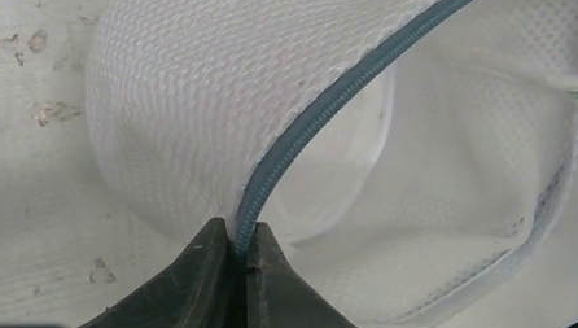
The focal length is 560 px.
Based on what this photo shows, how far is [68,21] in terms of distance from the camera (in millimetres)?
253

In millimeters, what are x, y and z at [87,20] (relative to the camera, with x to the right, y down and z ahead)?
(-94, -67, 258)

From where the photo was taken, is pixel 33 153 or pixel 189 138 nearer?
pixel 189 138

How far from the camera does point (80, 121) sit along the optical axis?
0.846 ft

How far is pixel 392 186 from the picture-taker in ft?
0.92

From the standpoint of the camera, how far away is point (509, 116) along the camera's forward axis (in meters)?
0.24

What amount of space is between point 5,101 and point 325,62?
0.17 meters

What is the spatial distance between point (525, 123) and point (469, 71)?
1.23 inches

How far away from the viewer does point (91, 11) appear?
0.26m

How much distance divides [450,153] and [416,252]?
57 millimetres

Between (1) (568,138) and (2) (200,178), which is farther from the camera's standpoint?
(1) (568,138)

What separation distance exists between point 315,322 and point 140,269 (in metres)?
0.21

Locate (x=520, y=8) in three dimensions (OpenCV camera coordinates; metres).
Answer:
(0.086, -0.058, 0.214)

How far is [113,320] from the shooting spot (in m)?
0.08

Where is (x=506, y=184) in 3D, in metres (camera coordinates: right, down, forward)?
(0.092, 0.009, 0.244)

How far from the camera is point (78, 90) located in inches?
10.09

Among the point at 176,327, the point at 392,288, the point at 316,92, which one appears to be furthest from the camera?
the point at 392,288

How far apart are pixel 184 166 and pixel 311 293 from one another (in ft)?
0.25

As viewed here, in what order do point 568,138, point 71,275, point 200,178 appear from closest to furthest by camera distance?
point 200,178, point 568,138, point 71,275

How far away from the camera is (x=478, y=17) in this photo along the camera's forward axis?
0.22 m

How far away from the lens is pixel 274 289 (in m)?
0.09

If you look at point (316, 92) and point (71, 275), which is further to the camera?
point (71, 275)

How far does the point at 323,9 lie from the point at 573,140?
0.14 metres
